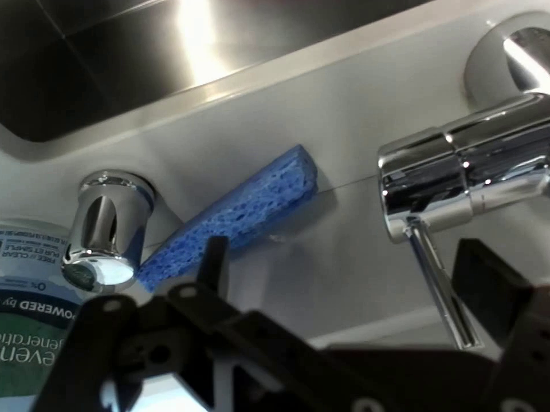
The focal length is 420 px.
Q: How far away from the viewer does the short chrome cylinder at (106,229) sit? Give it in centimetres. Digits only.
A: 23.0
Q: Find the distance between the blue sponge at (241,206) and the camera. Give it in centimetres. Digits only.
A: 20.6
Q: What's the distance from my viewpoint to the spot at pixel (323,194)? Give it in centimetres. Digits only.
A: 29.4
